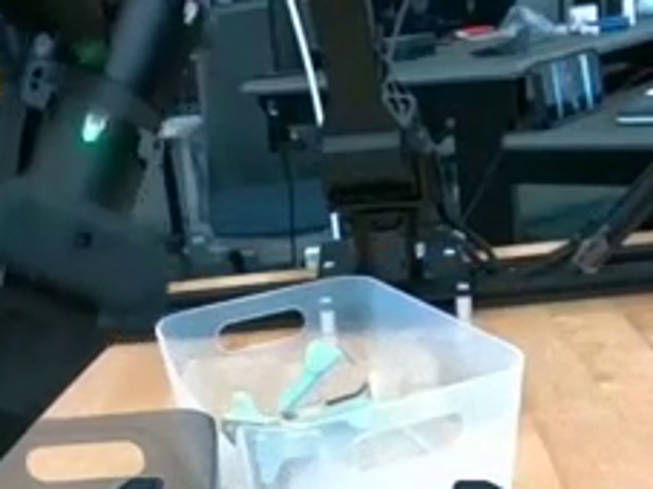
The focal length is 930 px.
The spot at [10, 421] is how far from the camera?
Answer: ~280 millimetres.
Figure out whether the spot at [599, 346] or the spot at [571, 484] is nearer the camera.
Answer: The spot at [571, 484].
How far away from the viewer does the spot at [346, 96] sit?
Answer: ~697 millimetres.
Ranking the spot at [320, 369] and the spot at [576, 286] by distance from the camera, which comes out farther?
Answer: The spot at [576, 286].
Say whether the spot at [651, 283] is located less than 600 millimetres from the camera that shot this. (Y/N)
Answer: N.
